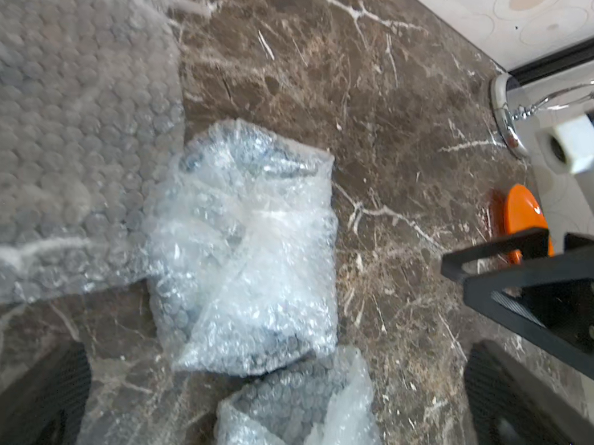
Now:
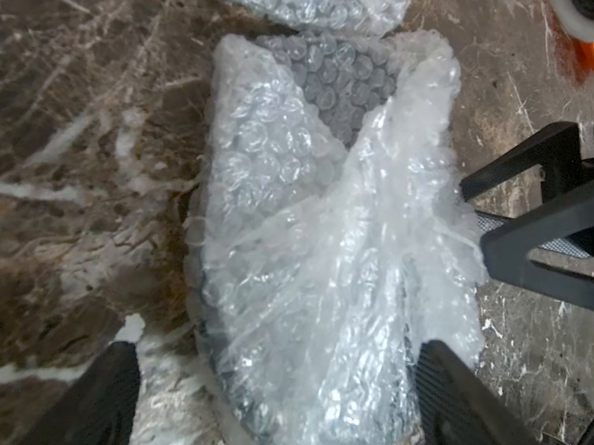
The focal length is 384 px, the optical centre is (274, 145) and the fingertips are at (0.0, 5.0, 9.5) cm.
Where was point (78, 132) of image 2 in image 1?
out of view
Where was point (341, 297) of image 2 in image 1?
out of view
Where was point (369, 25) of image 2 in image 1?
[313, 353]
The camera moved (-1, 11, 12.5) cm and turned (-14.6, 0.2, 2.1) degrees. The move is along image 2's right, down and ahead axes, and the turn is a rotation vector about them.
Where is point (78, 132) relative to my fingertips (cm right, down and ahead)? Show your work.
Same point in image 1: out of view, so can't triangulate
Estimated depth ~ 10.8 cm
Right of the camera = (x - centre x) * depth / focal length = (78 - 274) * 10.8 / 384 = -5.5 cm
Down from the camera = (y - centre y) * depth / focal length = (132 - 145) * 10.8 / 384 = -0.4 cm
Offset = (right, down, depth) - fingertips = (-5.5, -0.4, 10.8) - (0.0, 5.0, 9.5) = (-5.5, -5.4, 1.3) cm
Would the fingertips close on that exact spot? no
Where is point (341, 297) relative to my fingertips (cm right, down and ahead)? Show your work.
Same point in image 1: out of view, so can't triangulate
Estimated depth ~ 11.4 cm
Right of the camera ~ 2.0 cm
Down from the camera ~ 4.2 cm
Offset = (right, down, depth) - fingertips = (2.0, 4.2, 11.4) - (0.0, 5.0, 9.5) = (2.0, -0.8, 1.9) cm
Would the fingertips close on that exact spot? no
